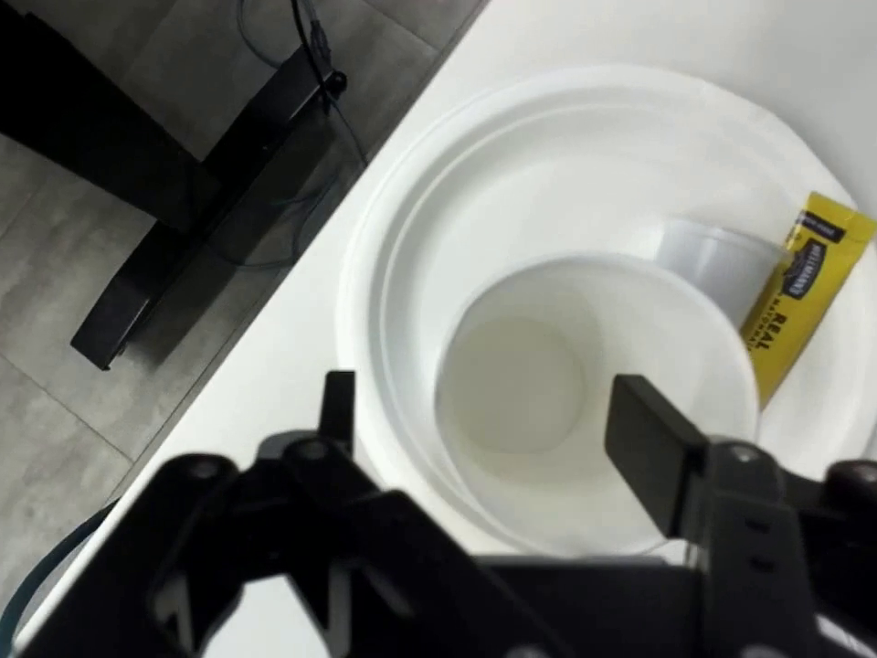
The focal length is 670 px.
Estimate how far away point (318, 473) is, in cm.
11.5
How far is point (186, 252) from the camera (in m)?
1.074
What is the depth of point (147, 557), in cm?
9.4
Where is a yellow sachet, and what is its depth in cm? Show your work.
Location: (830, 234)
Opposite edges: (768, 282), (823, 316)
Span in the image = √((823 − 768)² + (316 − 282)²) = 65 px
Actual span ≈ 2.7 cm
Distance from the camera = focal length × actual span ÷ span in the image = 670 × 2.7 ÷ 65 = 27.8 cm
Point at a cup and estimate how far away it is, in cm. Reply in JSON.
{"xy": [716, 257], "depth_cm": 26.8}
